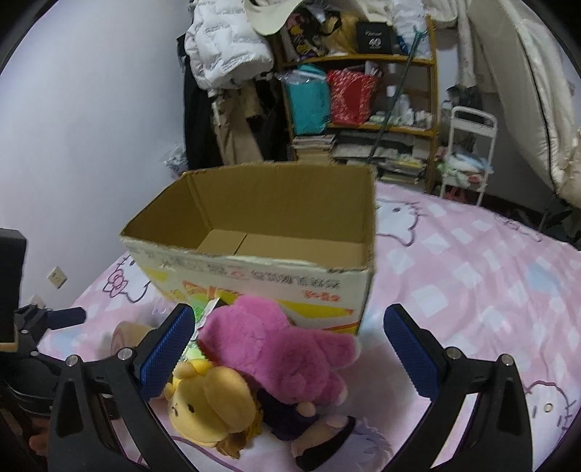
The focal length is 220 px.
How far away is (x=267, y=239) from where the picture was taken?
1.033ft

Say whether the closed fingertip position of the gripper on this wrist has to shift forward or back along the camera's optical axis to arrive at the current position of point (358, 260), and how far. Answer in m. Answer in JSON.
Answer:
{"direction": "forward", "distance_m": 0.128}

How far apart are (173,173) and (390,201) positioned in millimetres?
1143

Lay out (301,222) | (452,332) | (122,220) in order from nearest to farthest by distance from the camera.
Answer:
(452,332), (301,222), (122,220)

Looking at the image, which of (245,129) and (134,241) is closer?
(134,241)

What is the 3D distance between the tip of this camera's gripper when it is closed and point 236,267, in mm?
43

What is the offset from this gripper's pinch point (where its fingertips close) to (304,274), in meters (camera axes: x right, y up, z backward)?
(0.007, 0.017, 0.000)

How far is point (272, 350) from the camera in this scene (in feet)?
0.422

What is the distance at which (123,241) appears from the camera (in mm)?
184

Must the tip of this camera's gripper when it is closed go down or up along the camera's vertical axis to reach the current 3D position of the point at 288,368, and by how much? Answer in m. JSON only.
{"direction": "down", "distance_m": 0.041}

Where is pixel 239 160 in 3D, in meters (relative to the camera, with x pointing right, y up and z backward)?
(-0.255, 0.413, -1.080)

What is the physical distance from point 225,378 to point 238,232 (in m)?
0.246

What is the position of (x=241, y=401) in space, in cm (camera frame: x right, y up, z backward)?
(-2.8, -9.5, -10.6)

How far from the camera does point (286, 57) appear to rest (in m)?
0.762

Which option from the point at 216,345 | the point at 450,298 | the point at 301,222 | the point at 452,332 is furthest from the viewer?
the point at 301,222

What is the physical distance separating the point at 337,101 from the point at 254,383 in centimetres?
100.0

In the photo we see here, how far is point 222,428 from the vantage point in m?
0.097

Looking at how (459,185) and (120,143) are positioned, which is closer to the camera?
(459,185)

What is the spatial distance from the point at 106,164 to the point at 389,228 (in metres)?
1.170

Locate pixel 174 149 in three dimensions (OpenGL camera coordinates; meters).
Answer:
(-0.621, 0.499, -1.027)

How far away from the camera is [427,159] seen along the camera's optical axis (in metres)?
0.836

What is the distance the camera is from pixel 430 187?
877 mm

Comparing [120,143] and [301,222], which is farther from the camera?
[120,143]

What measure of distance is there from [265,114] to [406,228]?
39.63 inches

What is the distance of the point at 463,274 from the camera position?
0.216 meters

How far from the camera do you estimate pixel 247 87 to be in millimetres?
887

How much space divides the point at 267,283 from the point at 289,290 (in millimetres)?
15
